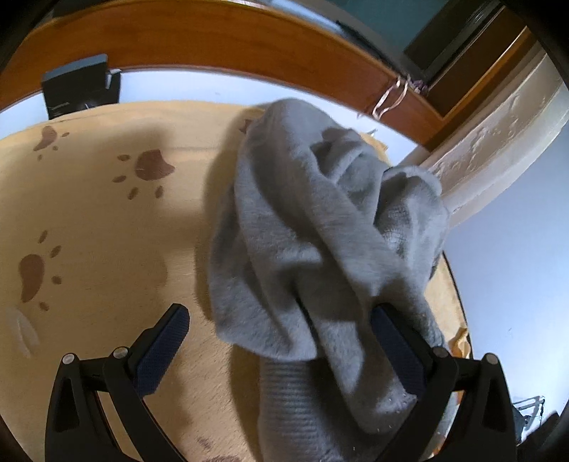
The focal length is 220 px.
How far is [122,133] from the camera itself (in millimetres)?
181

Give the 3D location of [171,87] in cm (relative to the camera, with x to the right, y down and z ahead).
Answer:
(-15.3, -21.1, 22.2)

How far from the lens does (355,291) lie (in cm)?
10.6

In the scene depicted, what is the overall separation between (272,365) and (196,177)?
0.178 meters

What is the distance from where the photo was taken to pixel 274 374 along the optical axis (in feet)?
0.381

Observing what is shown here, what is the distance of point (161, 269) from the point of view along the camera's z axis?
14.9cm

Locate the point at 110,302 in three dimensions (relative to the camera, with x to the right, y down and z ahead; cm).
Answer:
(-12.6, 4.8, 11.9)

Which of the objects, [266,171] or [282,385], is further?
[266,171]

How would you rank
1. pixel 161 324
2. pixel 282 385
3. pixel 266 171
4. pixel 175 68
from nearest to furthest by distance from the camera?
pixel 161 324
pixel 282 385
pixel 266 171
pixel 175 68

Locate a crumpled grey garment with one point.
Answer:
[313,231]

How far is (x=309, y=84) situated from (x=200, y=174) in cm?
23.6

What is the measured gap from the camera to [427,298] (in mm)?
260

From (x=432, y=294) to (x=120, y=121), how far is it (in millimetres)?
500

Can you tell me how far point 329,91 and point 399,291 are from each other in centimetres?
34.8

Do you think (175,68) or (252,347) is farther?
(175,68)

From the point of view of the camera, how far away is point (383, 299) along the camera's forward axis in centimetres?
9.6

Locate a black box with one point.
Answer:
(76, 87)

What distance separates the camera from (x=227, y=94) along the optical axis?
270 mm

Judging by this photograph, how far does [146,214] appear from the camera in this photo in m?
0.161
